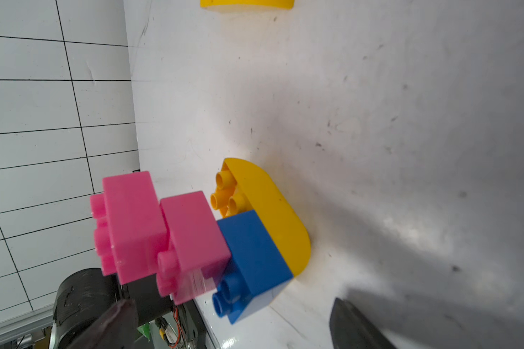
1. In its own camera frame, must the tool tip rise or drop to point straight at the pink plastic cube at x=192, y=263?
up
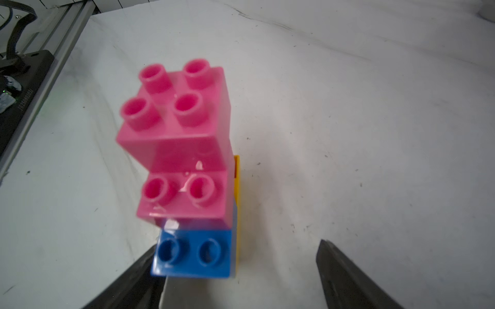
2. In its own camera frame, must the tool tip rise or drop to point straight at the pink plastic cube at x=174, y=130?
up
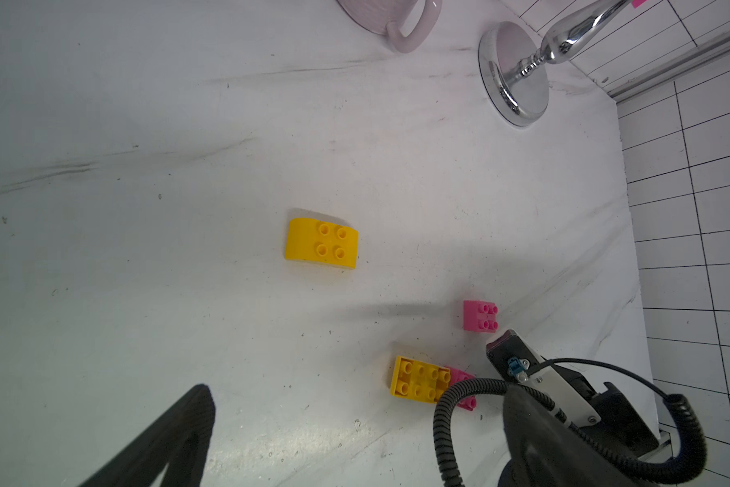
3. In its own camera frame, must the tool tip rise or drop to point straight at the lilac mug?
up
